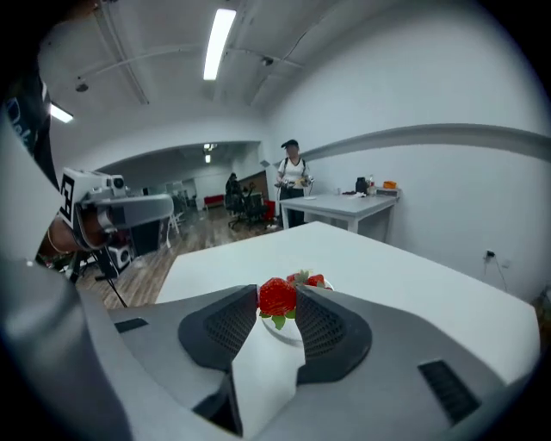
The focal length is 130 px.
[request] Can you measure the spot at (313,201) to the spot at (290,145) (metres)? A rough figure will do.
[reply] ~0.88 metres
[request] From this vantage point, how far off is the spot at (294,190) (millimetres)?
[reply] It's about 1820 millimetres away.
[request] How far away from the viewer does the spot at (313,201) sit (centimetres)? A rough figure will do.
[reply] About 124 centimetres.
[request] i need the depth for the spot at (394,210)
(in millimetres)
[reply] Roughly 1170 millimetres from the viewpoint.
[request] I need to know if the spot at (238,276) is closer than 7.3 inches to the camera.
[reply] no
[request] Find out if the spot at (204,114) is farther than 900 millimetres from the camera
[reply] yes
